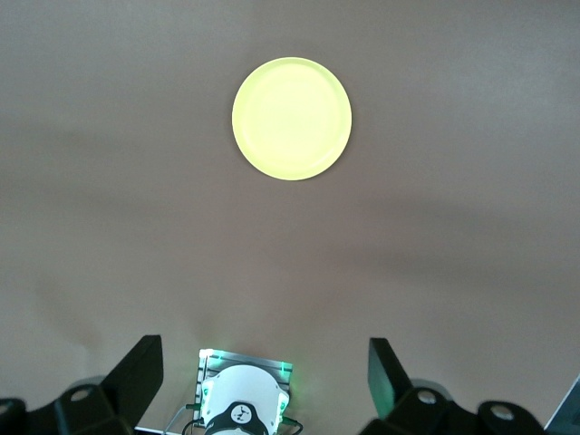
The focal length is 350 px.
To line the gripper up with the yellow plate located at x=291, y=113 in its own frame, it must move 7 inches up.
The approach depth from the fingertips to the yellow plate is about 16 inches.
To reach the yellow plate, the hand has to go right.
